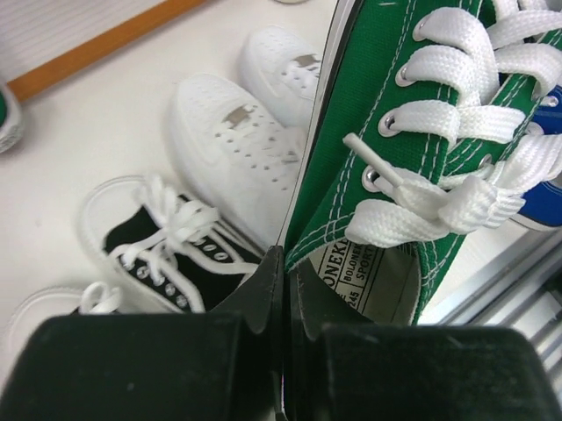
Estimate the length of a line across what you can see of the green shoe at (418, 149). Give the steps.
Actual size: about 7.5 cm
Edge pixels: (319, 122), (537, 182)
Size in pixels = sqrt((537 - 319)^2 + (182 - 122)^2) = 226 px
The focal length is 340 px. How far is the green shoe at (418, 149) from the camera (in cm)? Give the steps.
Distance = focal length * actual size / size in pixels = 340 * 7.5 / 226 = 11.3 cm
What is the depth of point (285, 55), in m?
0.333
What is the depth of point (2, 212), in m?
0.314
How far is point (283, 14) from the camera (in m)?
0.435
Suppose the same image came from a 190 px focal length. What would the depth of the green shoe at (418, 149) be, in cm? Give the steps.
Distance = focal length * actual size / size in pixels = 190 * 7.5 / 226 = 6.3 cm
